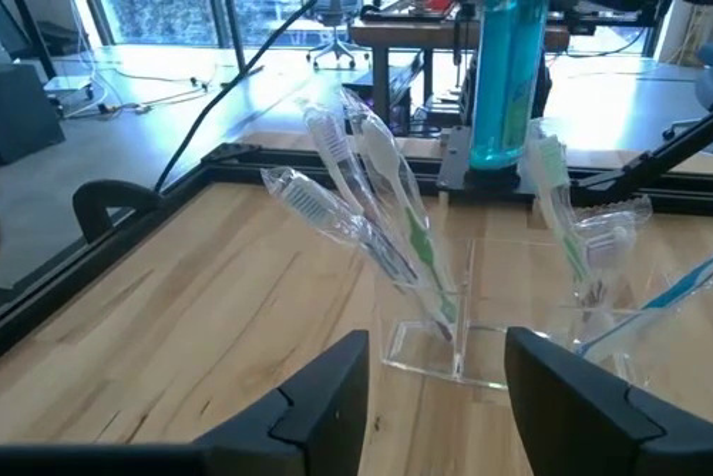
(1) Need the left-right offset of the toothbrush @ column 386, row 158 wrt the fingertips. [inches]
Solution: left 0.7 inches
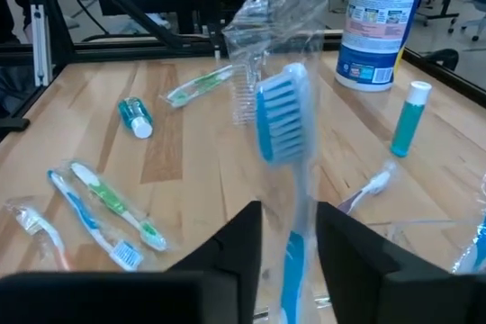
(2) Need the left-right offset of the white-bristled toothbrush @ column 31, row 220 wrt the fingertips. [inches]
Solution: left 8.9 inches
